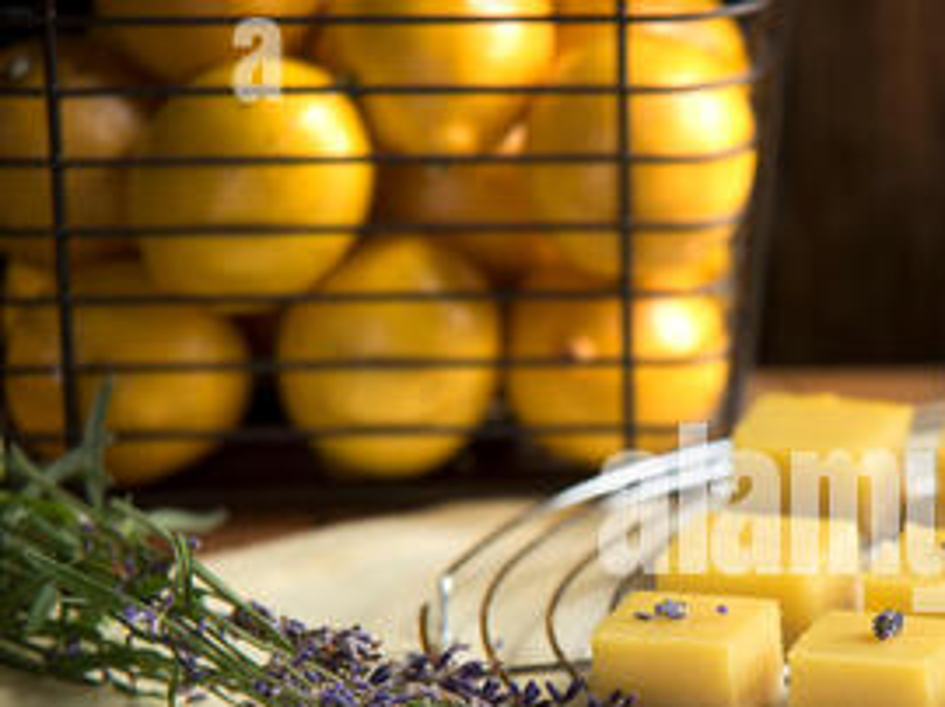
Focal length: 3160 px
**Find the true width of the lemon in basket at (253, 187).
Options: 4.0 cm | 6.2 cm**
6.2 cm

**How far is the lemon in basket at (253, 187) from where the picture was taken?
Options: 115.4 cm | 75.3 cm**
75.3 cm

